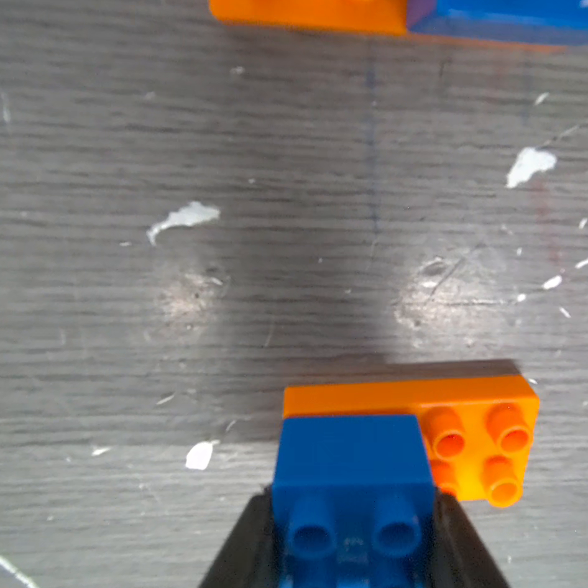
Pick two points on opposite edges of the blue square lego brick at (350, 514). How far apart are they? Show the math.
Physical size ≈ 2.9 cm
Opposite edges: (273, 517), (431, 512)
Size in pixels = √((431 − 273)² + (517 − 512)²) = 158 px
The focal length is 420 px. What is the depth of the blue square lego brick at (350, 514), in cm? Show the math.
Depth = focal length × physical size / size in pixels = 420 × 2.9 / 158 = 7.7 cm
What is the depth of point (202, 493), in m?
0.11
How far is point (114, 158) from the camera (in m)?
0.08
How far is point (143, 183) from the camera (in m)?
0.08
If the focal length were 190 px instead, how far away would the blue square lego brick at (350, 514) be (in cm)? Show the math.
Depth = focal length × physical size / size in pixels = 190 × 2.9 / 158 = 3.5 cm
